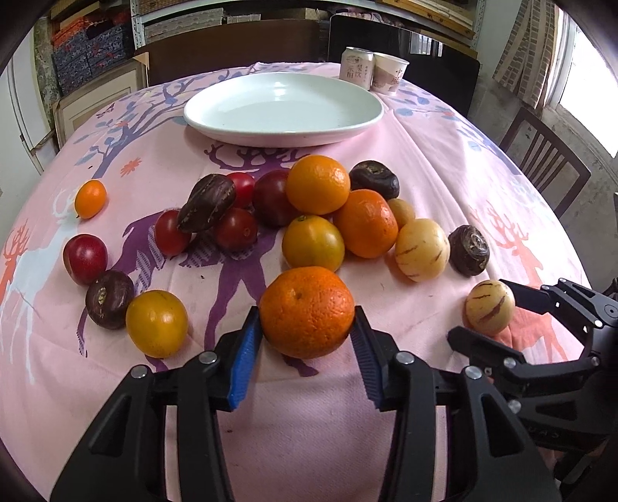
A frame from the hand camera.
Q1. Is the small orange at pixel (x=308, y=306) at a smaller or larger distance from the camera than the can at pixel (x=357, y=61)? Say closer or farther.
A1. closer

Q2. Relative to the small orange at pixel (x=308, y=306), where is the white plate at pixel (x=269, y=110) along the camera's left/right, up/down and forward/back axes?
A2. left: 0.051 m; up: 0.221 m; forward: 0.183 m

Q3. With respect to the can at pixel (x=357, y=61), does the small orange at pixel (x=308, y=306) appear down or up in the frame?
A3. down

Q4. Is a gripper opening of 0.03 m too small to fit around the small orange at pixel (x=308, y=306)?
A4. yep

